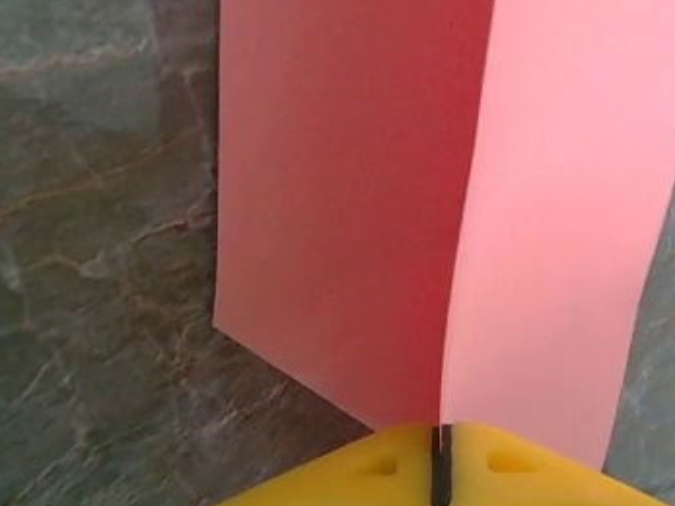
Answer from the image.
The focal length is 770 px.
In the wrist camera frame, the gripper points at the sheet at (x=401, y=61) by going up.
